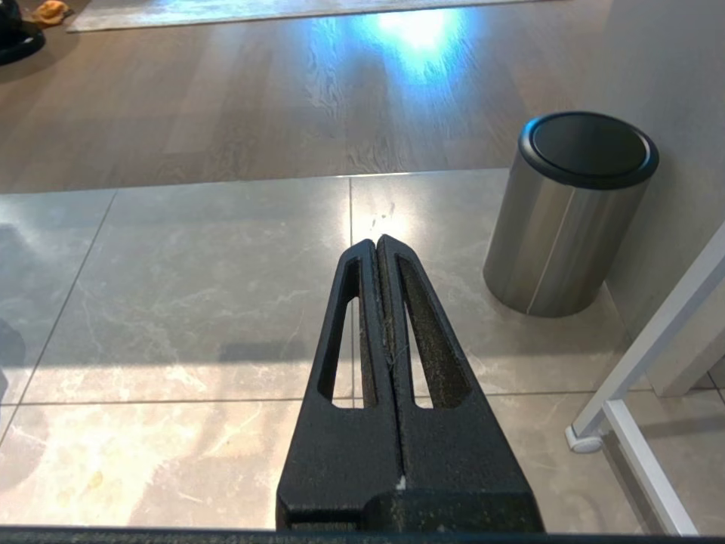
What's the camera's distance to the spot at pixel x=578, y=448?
It's 69cm away.

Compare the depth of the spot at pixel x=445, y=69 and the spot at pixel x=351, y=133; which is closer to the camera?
Looks like the spot at pixel x=351, y=133.

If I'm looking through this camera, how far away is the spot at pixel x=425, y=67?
Around 142cm.

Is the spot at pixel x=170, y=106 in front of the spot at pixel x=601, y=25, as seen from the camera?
yes

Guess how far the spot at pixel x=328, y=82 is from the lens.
The camera is 138cm from the spot at pixel x=328, y=82.

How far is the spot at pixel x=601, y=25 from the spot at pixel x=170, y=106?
That's roughly 138cm.

